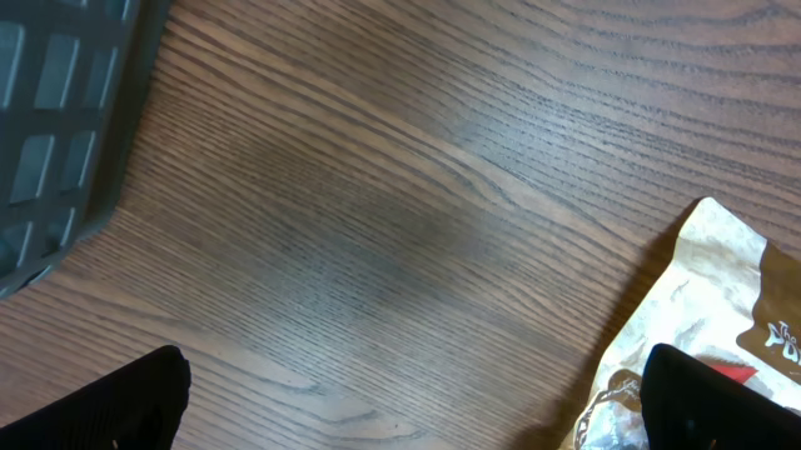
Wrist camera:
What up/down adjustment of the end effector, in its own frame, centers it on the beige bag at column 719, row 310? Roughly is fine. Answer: 5 cm down
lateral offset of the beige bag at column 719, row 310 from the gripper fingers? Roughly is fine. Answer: 15 cm right
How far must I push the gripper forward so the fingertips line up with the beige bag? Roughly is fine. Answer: 8 cm
